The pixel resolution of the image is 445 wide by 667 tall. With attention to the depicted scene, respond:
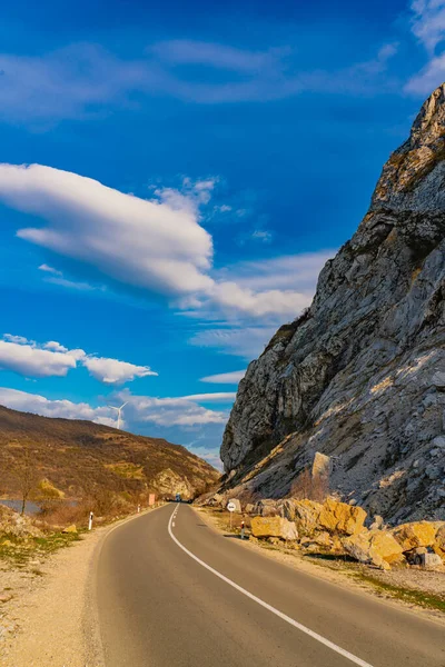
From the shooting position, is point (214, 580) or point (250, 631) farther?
point (214, 580)

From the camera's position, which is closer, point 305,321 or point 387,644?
point 387,644

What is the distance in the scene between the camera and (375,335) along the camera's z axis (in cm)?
4534

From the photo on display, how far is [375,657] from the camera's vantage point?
647 centimetres

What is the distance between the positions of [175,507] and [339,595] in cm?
5009

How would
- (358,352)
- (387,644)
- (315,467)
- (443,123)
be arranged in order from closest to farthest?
(387,644) < (315,467) < (358,352) < (443,123)

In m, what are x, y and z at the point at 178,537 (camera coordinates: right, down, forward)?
(-2.26, 10.51, 22.56)

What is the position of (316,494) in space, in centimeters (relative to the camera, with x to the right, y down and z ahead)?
(640, 1094, 2981)

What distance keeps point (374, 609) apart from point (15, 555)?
11926mm

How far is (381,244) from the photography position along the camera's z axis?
52.6 meters

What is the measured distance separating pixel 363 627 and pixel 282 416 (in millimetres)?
54252

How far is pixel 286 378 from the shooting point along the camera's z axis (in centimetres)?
6147

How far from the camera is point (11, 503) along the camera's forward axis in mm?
58250

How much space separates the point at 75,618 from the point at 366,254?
52442 mm

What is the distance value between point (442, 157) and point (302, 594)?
54166 mm

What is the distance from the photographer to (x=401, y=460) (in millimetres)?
25484

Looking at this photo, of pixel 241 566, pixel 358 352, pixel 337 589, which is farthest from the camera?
pixel 358 352

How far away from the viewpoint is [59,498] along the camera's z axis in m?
76.2

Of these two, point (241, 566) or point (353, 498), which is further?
point (353, 498)

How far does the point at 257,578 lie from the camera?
12.4 meters

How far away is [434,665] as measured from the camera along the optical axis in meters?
6.28

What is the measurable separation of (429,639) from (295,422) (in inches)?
1968

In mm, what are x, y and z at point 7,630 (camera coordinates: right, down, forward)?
(-3541, 4895, 7207)
